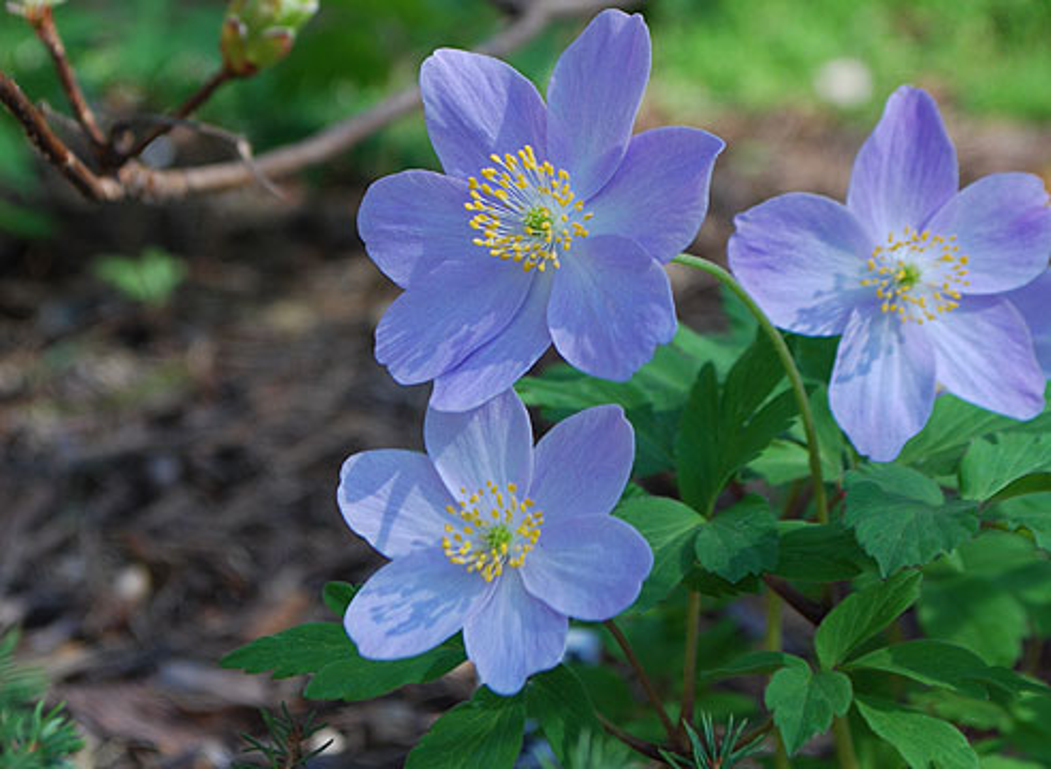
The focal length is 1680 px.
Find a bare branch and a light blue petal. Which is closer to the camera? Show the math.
Bare branch: at (69, 77), depth ≈ 19.2 cm
Light blue petal: at (597, 99), depth ≈ 17.2 cm
Compare the depths: 17.2 < 19.2
Answer: light blue petal
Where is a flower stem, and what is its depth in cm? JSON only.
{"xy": [787, 370], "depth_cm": 17.5}
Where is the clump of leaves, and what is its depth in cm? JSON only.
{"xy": [144, 276], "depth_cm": 36.2}
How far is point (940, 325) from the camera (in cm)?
18.2
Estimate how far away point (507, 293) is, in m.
0.176
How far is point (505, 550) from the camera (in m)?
0.169
